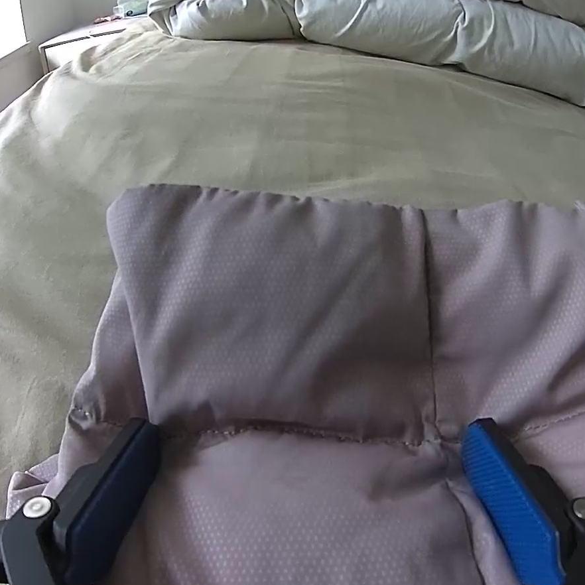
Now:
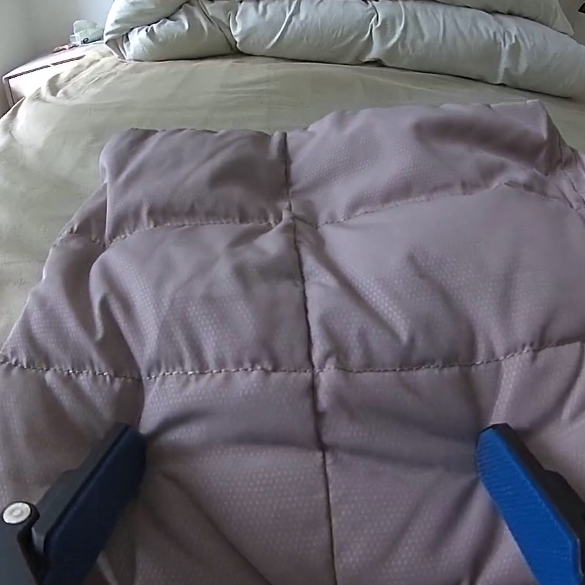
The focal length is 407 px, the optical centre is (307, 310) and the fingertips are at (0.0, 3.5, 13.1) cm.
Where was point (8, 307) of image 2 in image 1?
out of view
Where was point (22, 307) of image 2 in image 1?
[17, 405]
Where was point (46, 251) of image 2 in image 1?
[47, 319]
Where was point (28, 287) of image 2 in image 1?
[23, 371]
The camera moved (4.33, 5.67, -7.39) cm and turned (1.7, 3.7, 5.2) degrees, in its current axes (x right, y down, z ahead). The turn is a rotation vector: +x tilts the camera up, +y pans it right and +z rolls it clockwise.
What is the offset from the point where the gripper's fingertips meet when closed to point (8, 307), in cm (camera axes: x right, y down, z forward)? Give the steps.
Match in image 1: out of view, so can't triangulate
Depth ≈ 19.4 cm
Right of the camera ≈ -17.8 cm
Down from the camera ≈ -0.2 cm
Offset = (right, down, depth) − fingertips = (-17.8, -0.2, 19.4) − (0.0, 3.5, 13.1) = (-17.8, -3.7, 6.3) cm
If I closed now, would that point be between the fingertips? no
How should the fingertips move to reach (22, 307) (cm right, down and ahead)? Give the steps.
Match in image 1: (17, 405)
Lens distortion: too large to triangulate
Depth ≈ 19.5 cm
Right of the camera ≈ -16.6 cm
Down from the camera ≈ -0.2 cm
Offset = (right, down, depth) − fingertips = (-16.6, -0.2, 19.5) − (0.0, 3.5, 13.1) = (-16.6, -3.7, 6.4) cm
If I closed now, would that point be between the fingertips? no
